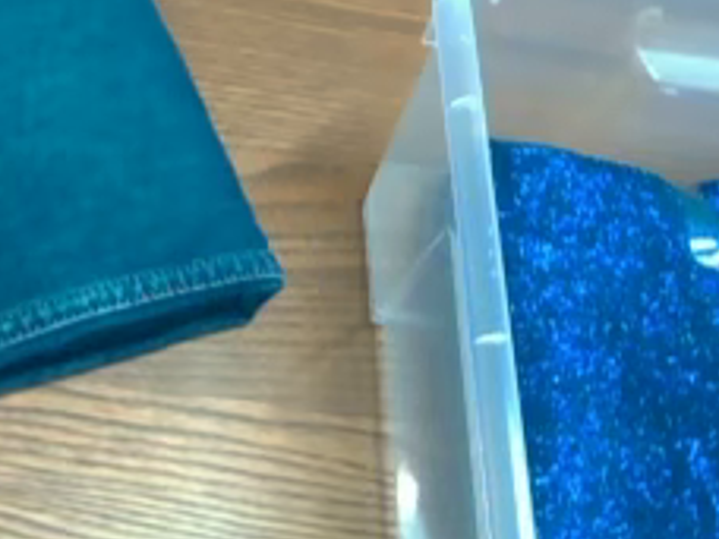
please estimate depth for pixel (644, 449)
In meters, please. 0.399 m.
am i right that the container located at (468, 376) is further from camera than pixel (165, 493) No.
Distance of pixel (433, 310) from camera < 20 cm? No.
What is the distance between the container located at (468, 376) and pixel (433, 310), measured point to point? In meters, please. 0.079 m.
